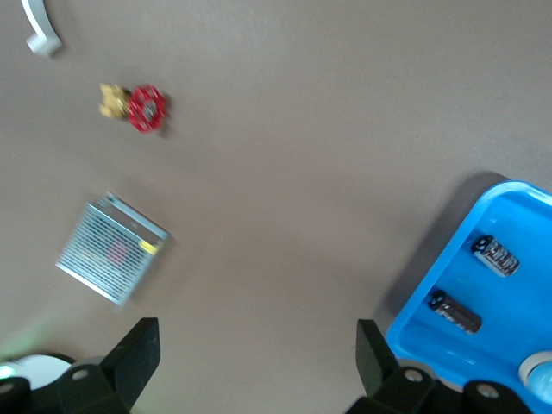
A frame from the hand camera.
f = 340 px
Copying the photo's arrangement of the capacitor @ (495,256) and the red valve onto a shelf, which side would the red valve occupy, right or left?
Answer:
left
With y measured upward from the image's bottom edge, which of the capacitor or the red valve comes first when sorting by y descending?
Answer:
the red valve
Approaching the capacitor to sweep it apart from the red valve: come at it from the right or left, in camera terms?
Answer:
left
